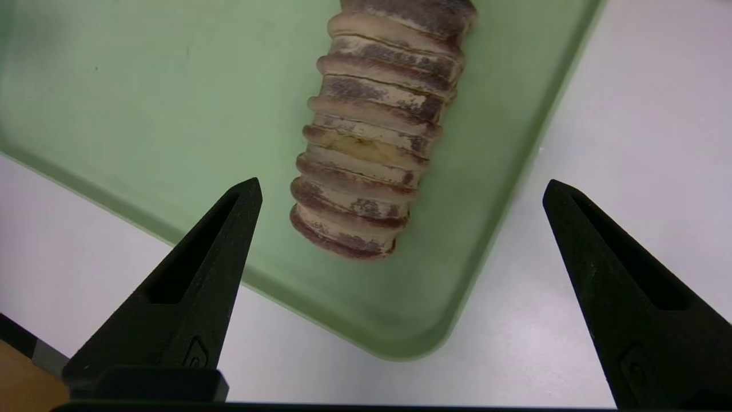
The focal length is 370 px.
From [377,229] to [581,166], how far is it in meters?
0.108

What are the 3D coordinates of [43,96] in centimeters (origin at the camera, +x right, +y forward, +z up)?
(-24.4, 27.5, 8.3)

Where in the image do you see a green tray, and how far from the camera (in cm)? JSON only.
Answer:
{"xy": [142, 114], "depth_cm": 25.2}

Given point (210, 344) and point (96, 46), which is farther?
point (96, 46)

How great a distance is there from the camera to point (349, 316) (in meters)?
0.226

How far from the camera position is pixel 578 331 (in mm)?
193

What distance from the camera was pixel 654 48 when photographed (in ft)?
0.568

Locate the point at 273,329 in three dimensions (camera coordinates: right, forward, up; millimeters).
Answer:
(-63, 242, -79)

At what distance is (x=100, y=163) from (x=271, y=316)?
0.168 metres

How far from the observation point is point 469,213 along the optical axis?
0.201 metres

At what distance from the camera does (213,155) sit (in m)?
0.240

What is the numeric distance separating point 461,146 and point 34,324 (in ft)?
1.203

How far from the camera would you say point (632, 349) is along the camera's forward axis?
75mm

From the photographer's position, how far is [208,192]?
24.4 cm

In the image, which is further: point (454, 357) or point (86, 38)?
point (86, 38)

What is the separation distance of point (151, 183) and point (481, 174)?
21.8cm

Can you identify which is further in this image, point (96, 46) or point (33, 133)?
point (33, 133)

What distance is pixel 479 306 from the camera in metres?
0.206
